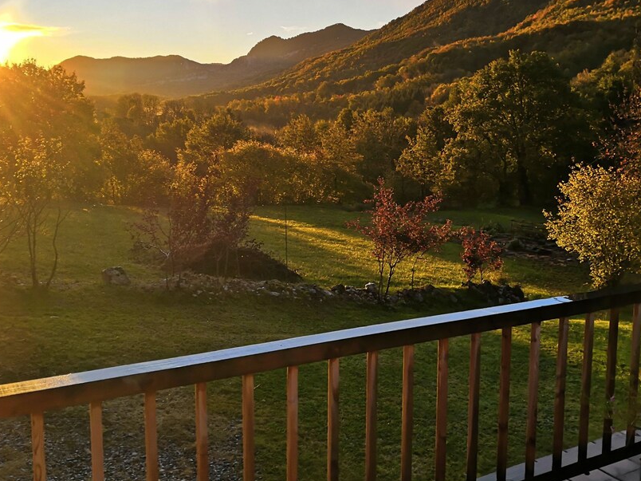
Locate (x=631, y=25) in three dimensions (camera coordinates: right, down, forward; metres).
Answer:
(14.90, -10.31, 25.85)

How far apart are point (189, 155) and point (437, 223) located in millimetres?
12342

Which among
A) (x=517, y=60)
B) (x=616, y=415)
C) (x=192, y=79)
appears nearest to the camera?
(x=616, y=415)

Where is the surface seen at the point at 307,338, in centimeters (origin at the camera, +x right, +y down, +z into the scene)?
(-4, 28, 167)

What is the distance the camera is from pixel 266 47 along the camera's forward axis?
2517 inches

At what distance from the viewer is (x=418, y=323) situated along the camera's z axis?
182cm

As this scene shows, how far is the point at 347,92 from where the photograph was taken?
39.6 metres

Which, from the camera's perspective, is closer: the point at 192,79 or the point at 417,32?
the point at 417,32

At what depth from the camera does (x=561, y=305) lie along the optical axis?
2077mm

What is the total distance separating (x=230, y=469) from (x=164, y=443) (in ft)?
2.17

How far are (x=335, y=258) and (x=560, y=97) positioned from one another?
13.2 m

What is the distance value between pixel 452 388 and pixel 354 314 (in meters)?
3.09

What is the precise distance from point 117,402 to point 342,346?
410cm

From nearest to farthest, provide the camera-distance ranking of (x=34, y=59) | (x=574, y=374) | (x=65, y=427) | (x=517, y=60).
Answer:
(x=65, y=427), (x=574, y=374), (x=34, y=59), (x=517, y=60)

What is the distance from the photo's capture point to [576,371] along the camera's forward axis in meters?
6.00

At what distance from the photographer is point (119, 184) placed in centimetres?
1739

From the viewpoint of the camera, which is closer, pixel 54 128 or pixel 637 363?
pixel 637 363

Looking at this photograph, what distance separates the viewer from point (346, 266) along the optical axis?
11496 mm

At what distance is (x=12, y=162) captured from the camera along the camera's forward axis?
7.94m

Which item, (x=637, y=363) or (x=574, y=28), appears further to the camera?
(x=574, y=28)

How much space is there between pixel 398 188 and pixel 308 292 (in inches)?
507

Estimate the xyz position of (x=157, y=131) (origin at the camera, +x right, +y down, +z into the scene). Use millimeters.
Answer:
(-8557, -5805, 30265)

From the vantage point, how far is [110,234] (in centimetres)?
1304
